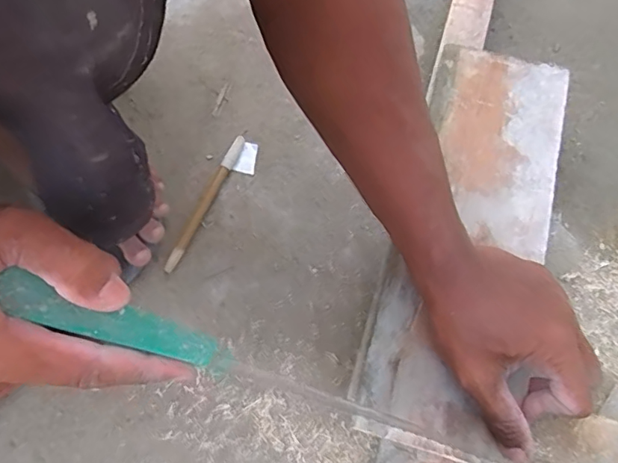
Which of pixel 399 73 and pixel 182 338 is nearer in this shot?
pixel 182 338

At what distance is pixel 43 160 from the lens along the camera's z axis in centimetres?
24.8

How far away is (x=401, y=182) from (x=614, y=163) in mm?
281

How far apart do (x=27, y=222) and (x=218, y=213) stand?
25.3 cm

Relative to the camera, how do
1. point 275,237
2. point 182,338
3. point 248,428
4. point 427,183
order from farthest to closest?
point 275,237
point 248,428
point 427,183
point 182,338

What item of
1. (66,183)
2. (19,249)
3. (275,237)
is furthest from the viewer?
(275,237)

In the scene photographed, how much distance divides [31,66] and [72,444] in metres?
0.340

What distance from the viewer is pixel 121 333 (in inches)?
8.92

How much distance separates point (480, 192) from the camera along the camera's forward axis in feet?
1.266

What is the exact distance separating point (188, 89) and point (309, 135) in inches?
5.47

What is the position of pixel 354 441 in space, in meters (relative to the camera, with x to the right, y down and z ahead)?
(0.034, 0.159, 0.385)

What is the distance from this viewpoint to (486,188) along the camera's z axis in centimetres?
38.7

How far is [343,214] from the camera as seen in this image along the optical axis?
454 mm

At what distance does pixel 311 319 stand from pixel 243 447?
11.1cm

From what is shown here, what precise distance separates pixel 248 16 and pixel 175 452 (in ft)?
1.391

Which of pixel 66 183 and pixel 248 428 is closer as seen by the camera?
pixel 66 183

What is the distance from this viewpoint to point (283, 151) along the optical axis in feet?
1.581

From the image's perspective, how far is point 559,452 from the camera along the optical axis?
0.321 meters

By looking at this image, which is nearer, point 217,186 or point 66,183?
point 66,183

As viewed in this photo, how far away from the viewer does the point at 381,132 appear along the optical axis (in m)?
0.282

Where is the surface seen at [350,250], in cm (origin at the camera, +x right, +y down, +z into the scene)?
(3.6, 1.7, 44.3)

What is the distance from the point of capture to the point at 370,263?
0.436 m

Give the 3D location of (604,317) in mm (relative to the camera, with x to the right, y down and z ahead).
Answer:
(239, 69, 410)
